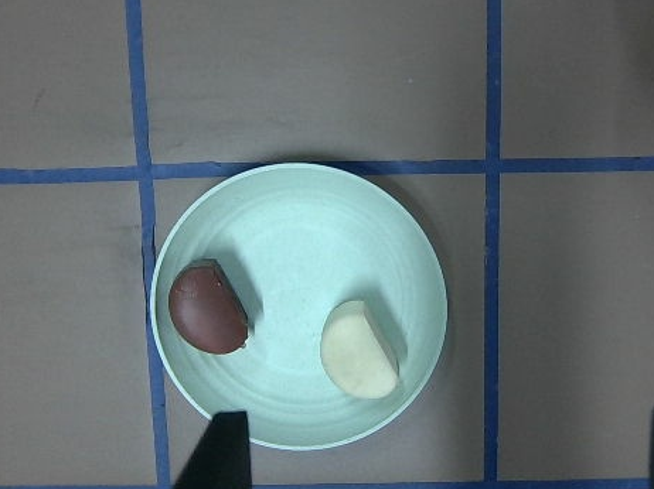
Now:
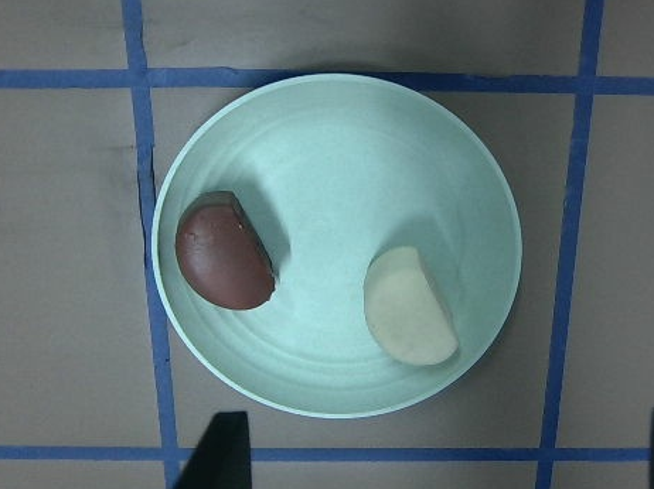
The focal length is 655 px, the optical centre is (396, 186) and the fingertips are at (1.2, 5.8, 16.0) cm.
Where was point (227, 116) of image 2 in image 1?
[211, 198]
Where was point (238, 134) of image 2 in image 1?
[220, 213]
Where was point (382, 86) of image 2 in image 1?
[330, 172]
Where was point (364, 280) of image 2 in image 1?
[322, 330]
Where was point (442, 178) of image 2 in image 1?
[382, 244]
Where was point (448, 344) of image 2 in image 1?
[389, 378]
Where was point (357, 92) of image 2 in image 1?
[311, 177]
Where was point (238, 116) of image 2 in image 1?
[220, 198]
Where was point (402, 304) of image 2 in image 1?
[348, 344]
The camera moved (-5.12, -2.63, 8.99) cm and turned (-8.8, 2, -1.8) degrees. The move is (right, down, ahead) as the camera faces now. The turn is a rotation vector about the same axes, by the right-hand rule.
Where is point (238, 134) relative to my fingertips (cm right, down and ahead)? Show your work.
Match in image 1: (220, 213)
Lens distortion: small
Without the rotation = (220, 213) rotated by (8.8, -2, 1.8) degrees = (195, 106)
Shift in x = 195 − 238 = -43 px
Pixels from centre = 195 − 396 = -201 px
Depth = (focal length × move right − pixels from centre × move ahead) ÷ shift = (655 × (-5.12) − (-201) × 8.99) ÷ (-43) = (-3353.6 − (-1806.99)) ÷ (-43) = -1546.61 ÷ (-43) = 36.0 cm
Right of the camera = (x − centre x) × depth ÷ focal length = (238 − 396) × 36.0 ÷ 655 = -8.7 cm
Down from the camera = (y − centre y) × depth ÷ focal length = (134 − 186) × 36.0 ÷ 655 = -2.9 cm
Offset = (right, down, depth) − fingertips = (-8.7, -2.9, 36.0) − (1.2, 5.8, 16.0) = (-9.9, -8.7, 20.0) cm
If I closed now, would that point be between the fingertips? no
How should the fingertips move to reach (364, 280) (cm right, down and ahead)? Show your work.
Match in image 1: (322, 330)
Lens distortion: small
Without the rotation = (322, 330) rotated by (8.8, -2, 1.8) degrees = (298, 225)
Shift in x = 298 − 364 = -66 px
Pixels from centre = 298 − 396 = -98 px
Depth = (focal length × move right − pixels from centre × move ahead) ÷ shift = (655 × (-5.12) − (-98) × 8.99) ÷ (-66) = (-3353.6 − (-881.02)) ÷ (-66) = -2472.58 ÷ (-66) = 37.5 cm
Right of the camera = (x − centre x) × depth ÷ focal length = (364 − 396) × 37.5 ÷ 655 = -1.8 cm
Down from the camera = (y − centre y) × depth ÷ focal length = (280 − 186) × 37.5 ÷ 655 = 5.4 cm
Offset = (right, down, depth) − fingertips = (-1.8, 5.4, 37.5) − (1.2, 5.8, 16.0) = (-3.0, -0.4, 21.5) cm
If I closed now, would that point be between the fingertips? no
